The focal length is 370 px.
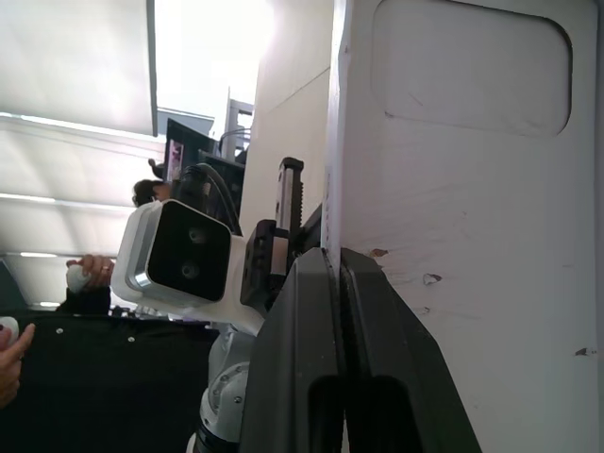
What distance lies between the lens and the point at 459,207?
0.388 feet

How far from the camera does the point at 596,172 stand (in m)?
0.129

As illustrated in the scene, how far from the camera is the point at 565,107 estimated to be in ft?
0.422

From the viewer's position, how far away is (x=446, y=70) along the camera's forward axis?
0.123m

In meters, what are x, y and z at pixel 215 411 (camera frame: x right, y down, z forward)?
(-0.059, 0.135, 0.269)

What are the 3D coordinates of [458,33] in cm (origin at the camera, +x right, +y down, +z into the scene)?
(5.5, -6.5, 12.5)

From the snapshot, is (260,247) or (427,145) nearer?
(427,145)

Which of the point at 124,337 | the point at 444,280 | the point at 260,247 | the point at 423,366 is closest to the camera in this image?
the point at 423,366

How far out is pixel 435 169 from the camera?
0.387ft

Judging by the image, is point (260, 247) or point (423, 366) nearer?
point (423, 366)

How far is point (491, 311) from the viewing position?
117 mm

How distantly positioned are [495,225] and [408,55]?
6.2 centimetres

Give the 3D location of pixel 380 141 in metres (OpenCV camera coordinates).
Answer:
(0.026, -0.026, 0.116)

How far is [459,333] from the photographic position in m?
0.115

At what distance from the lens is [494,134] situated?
0.404 ft

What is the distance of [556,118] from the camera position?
0.128 m

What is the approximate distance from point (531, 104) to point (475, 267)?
0.061 meters

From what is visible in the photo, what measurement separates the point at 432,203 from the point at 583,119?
6.7 centimetres

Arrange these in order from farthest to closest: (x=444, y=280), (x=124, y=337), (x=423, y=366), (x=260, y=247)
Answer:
1. (x=124, y=337)
2. (x=260, y=247)
3. (x=444, y=280)
4. (x=423, y=366)

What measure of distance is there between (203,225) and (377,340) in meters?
0.131

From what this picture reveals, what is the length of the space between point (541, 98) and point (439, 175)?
0.049m

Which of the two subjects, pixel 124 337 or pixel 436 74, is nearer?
pixel 436 74

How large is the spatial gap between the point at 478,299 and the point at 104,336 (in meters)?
0.888
